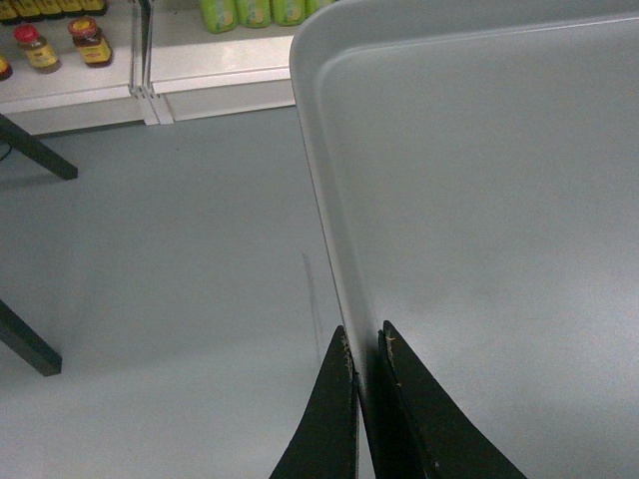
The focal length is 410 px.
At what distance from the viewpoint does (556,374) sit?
105 millimetres

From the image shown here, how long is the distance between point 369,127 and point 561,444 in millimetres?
108

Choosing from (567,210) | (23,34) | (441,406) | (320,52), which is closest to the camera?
(441,406)

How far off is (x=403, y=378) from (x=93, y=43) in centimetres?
128.2

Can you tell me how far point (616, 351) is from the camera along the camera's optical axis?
106 mm

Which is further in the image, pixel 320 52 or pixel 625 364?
pixel 320 52

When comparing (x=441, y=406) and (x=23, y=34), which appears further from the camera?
(x=23, y=34)

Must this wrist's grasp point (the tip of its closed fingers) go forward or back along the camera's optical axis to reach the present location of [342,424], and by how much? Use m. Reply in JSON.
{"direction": "back", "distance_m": 0.033}

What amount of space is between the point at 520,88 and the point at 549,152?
3.0cm

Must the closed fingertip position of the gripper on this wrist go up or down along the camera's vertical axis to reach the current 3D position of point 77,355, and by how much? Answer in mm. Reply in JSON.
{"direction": "down", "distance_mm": 232}

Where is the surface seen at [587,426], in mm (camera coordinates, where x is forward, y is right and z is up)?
(98, 66, -46)

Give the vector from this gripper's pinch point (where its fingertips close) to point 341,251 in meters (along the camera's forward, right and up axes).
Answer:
(0.011, -0.003, 0.021)

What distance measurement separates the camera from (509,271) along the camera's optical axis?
0.109 meters

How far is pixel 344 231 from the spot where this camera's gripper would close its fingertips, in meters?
0.031

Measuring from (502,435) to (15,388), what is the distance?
1.091 meters

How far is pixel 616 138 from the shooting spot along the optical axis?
0.140m

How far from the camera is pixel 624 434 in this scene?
9.6cm

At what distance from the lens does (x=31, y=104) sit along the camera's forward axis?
107.1cm

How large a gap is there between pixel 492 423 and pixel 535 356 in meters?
0.021

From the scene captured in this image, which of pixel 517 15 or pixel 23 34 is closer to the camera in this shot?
pixel 517 15

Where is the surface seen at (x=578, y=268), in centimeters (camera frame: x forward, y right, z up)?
(10.6, 6.9, -0.7)

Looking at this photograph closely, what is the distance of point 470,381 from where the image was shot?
10.4cm

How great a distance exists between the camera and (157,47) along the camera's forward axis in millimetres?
1157

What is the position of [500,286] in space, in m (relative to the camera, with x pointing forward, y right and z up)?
(0.107, 0.048, -0.012)

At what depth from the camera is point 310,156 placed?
0.401 feet

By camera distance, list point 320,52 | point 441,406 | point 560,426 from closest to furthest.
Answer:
1. point 441,406
2. point 560,426
3. point 320,52

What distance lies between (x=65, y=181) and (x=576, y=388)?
4.368ft
